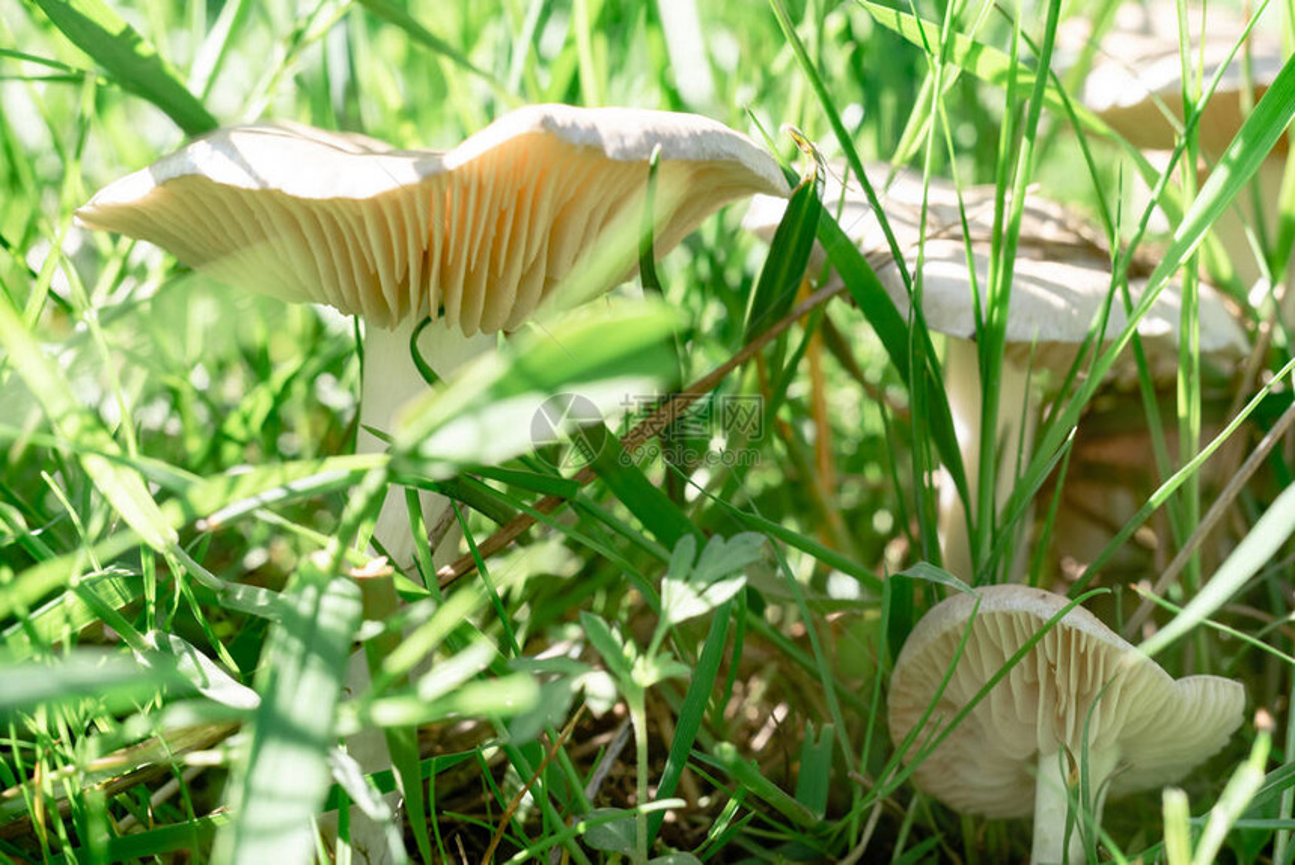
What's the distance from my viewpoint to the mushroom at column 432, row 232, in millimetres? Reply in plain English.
I'd say 127 mm.

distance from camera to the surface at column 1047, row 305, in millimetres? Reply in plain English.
150 mm from the camera.

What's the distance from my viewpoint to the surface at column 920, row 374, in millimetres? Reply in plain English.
Maybe 133 mm.

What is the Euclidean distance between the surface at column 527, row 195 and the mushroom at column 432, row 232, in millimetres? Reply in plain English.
9 mm

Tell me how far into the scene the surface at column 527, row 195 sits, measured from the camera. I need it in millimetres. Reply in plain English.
I'd estimate 124 mm.

